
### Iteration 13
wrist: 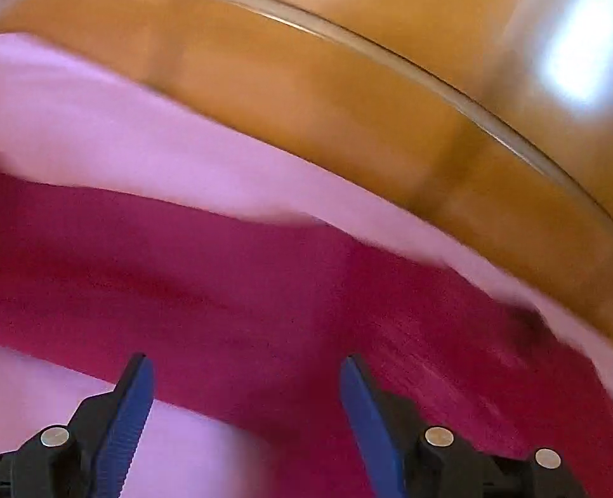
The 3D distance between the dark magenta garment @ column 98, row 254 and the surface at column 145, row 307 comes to 43 mm.
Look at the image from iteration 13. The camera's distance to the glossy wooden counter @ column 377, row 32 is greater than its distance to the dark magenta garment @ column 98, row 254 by 194 mm.
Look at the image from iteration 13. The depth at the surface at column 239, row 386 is 179 mm.

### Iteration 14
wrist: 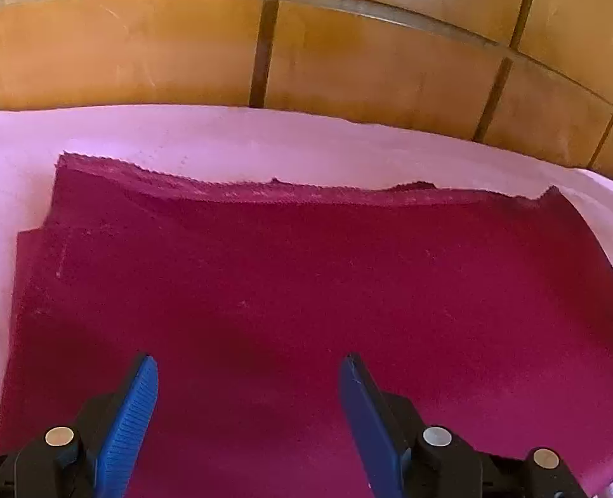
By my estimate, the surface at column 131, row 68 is 424 mm from the camera.
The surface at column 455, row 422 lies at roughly 172 mm from the camera.
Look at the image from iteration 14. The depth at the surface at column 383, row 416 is 88 mm.
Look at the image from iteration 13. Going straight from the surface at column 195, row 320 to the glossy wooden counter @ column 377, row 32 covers 366 mm.
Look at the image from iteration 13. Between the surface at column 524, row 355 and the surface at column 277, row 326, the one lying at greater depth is the surface at column 524, row 355.
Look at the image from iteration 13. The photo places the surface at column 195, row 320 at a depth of 194 mm.
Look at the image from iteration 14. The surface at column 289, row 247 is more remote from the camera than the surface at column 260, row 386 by 57 mm.
